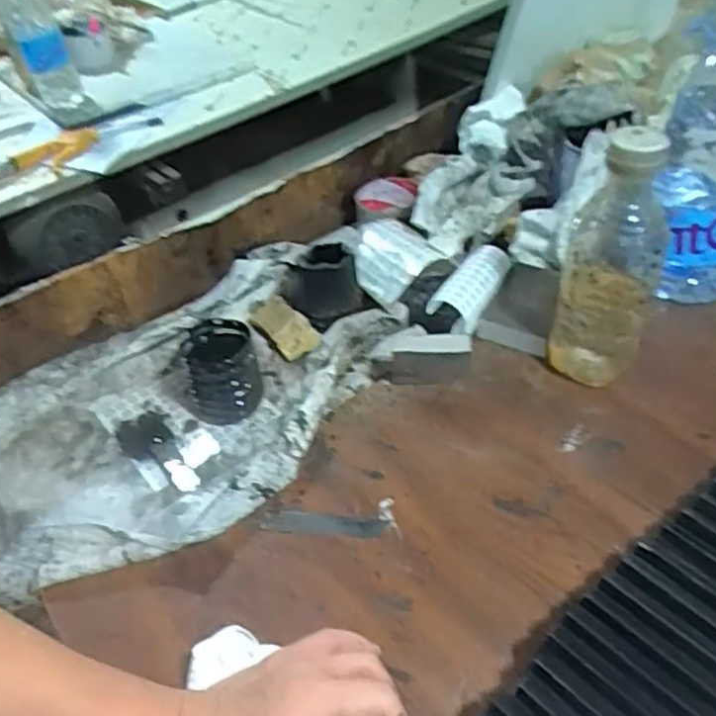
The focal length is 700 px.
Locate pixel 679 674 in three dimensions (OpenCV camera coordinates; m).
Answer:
(0.185, 0.183, 0.388)

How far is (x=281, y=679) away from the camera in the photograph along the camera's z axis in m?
0.388

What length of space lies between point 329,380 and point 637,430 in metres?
0.260

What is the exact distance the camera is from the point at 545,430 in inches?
22.31

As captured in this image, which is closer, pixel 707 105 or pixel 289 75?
pixel 707 105

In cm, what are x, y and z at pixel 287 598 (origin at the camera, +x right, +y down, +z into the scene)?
(-4.9, 16.9, 48.1)

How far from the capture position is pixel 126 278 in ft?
2.287

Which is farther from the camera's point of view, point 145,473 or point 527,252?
point 527,252

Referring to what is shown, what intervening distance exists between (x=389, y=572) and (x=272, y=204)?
1.341 feet

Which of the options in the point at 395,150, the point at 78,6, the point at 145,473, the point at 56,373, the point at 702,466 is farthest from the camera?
the point at 78,6

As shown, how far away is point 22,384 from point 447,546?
43.5 cm

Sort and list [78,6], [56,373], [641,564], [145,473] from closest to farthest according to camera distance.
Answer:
[641,564] < [145,473] < [56,373] < [78,6]

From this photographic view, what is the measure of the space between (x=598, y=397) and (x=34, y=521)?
1.574ft

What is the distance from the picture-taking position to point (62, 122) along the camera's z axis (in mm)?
1106

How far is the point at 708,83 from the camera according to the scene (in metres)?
0.555

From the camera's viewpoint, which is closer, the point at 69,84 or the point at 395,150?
the point at 395,150

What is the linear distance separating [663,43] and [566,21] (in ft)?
0.361

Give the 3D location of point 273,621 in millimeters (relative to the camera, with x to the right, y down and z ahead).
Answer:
(-58, 181, 469)

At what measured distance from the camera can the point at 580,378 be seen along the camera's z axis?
603 mm

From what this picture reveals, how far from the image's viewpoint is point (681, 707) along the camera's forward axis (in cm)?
37.6

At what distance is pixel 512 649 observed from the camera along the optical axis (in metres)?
0.439

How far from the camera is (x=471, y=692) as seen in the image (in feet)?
1.385

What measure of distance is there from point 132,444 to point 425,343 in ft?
0.897
